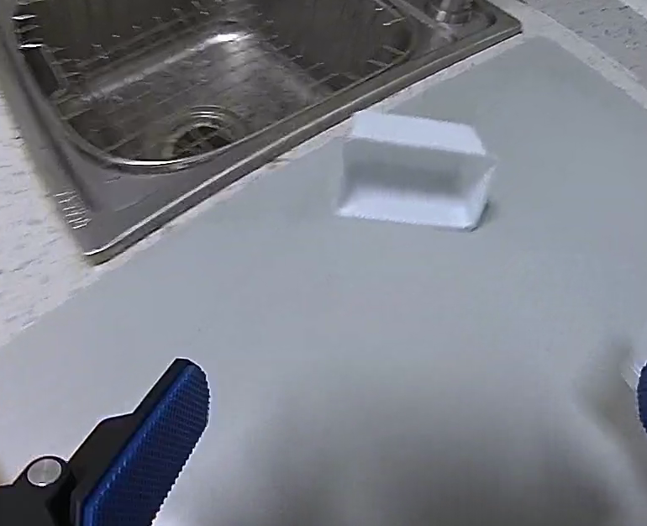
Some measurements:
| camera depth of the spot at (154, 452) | 3.6 inches. |
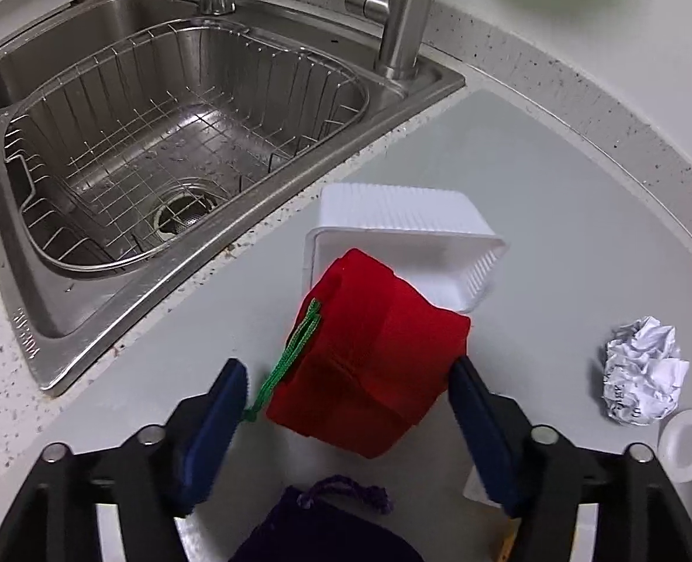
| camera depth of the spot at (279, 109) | 13.8 inches. |
